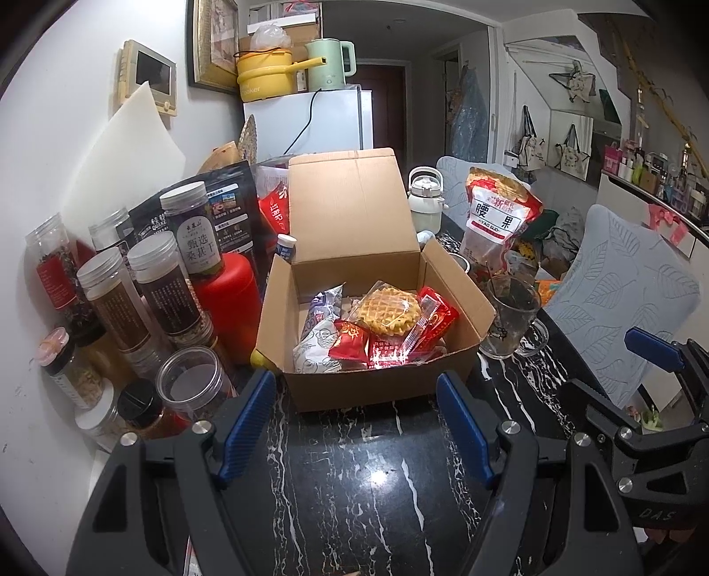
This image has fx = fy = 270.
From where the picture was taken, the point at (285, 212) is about 22.1 inches away.
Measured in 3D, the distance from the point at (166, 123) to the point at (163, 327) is 21.0 inches.
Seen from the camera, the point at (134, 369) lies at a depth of 9.5 inches.
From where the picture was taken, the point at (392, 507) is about 8.9 inches away.
